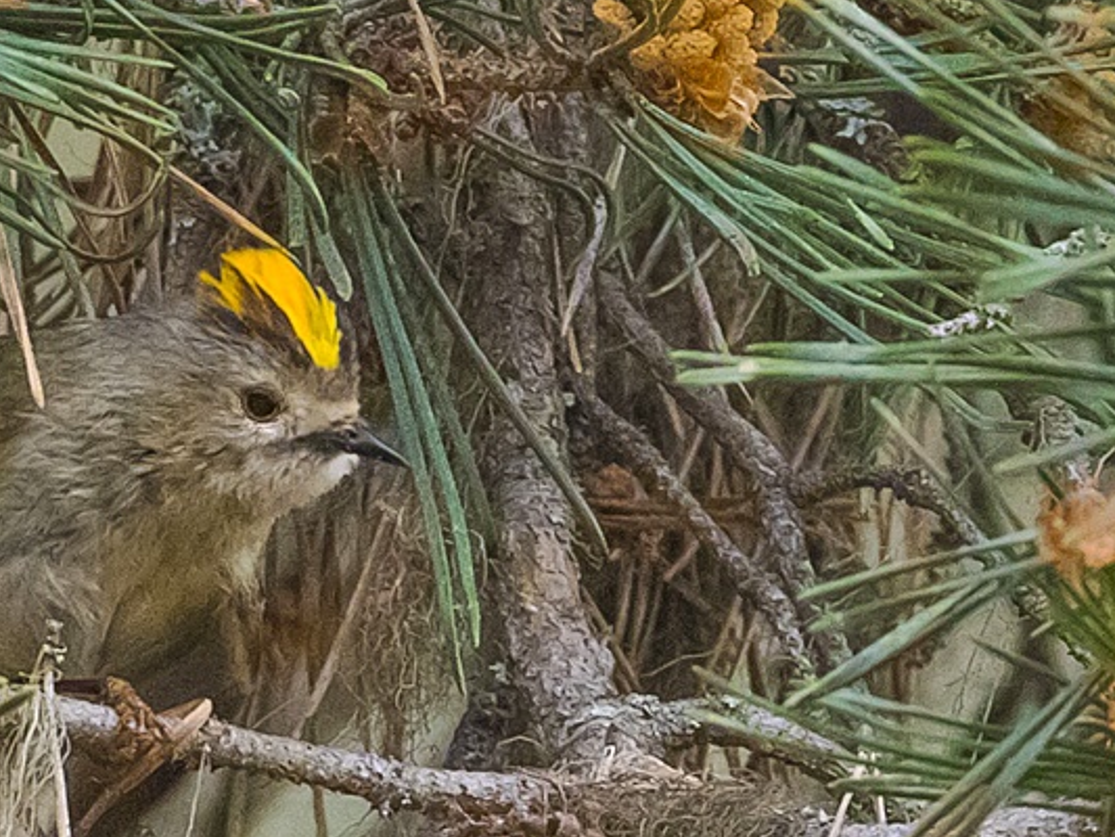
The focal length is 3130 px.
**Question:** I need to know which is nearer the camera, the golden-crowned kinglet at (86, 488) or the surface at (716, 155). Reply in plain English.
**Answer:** The surface at (716, 155) is nearer the lens.

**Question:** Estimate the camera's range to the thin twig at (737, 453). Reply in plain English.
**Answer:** The camera is 37.0 cm from the thin twig at (737, 453).

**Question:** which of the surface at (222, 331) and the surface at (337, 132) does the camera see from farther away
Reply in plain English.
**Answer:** The surface at (222, 331) is the more distant one.

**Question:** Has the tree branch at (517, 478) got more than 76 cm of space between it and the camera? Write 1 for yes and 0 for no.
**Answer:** 0

